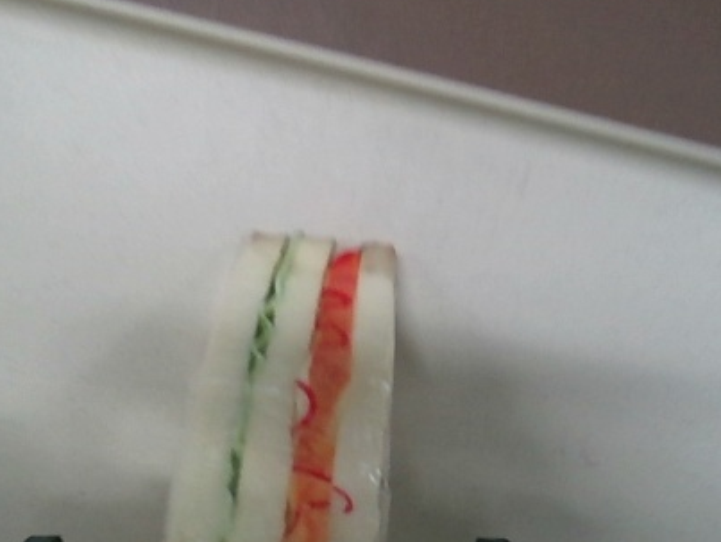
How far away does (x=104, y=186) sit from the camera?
218 millimetres

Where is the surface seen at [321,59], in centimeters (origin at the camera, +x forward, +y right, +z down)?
(22.0, -1.2, -6.5)

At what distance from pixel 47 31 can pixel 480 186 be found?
0.143m

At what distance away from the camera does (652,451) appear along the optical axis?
9.55 inches

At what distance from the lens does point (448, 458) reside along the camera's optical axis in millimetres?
236

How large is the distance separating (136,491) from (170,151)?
0.114m

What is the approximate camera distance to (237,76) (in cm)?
21.9

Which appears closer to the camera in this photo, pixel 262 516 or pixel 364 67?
pixel 262 516

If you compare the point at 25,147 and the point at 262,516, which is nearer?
the point at 262,516

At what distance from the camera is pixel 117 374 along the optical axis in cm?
22.3

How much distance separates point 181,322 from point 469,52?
12.6 cm

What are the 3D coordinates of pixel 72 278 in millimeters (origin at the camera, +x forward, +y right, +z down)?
(219, -93, 2)

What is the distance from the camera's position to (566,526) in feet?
0.794

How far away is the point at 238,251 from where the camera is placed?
22.0 centimetres

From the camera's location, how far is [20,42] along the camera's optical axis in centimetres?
21.2

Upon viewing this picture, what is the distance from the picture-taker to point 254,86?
220 millimetres

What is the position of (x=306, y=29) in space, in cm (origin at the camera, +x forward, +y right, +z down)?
(22.1, -1.7, -7.5)

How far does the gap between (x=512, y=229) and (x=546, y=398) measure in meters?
0.059

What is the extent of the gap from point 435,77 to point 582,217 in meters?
0.066

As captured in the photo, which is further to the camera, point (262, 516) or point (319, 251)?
point (319, 251)

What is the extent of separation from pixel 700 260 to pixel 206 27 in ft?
0.581
